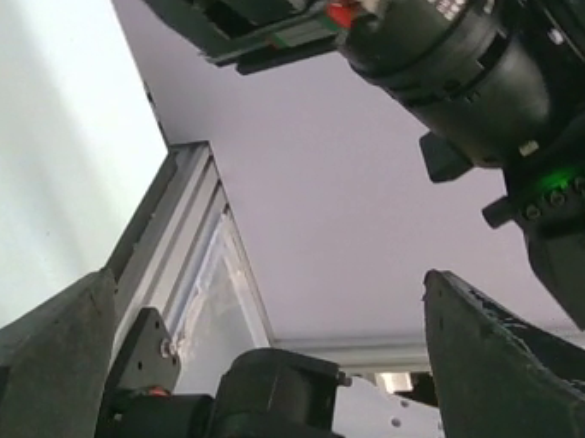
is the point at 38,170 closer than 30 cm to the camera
No.
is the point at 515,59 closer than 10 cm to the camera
No.
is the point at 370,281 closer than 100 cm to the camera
Yes.
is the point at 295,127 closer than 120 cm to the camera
Yes.
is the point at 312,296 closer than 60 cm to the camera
No.
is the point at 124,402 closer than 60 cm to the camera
Yes.
